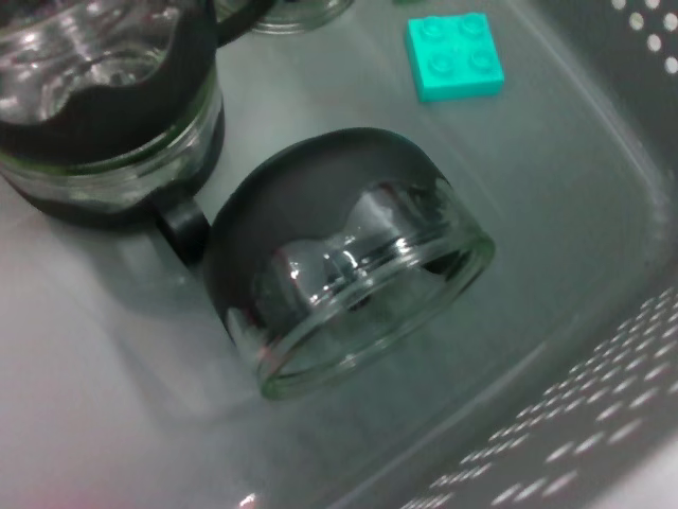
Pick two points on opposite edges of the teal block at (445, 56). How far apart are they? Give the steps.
Real size ≈ 3.2 cm
Opposite edges: (410, 61), (496, 51)
Size in pixels = √((496 − 410)² + (61 − 51)²) = 87 px
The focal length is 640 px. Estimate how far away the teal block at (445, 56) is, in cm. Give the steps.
Depth = focal length × real size ÷ size in pixels = 640 × 3.2 ÷ 87 = 23.5 cm
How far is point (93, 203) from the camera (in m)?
0.183
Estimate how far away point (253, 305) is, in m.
0.159
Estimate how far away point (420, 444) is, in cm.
20.0
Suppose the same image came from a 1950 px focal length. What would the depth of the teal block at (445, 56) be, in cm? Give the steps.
Depth = focal length × real size ÷ size in pixels = 1950 × 3.2 ÷ 87 = 71.7 cm
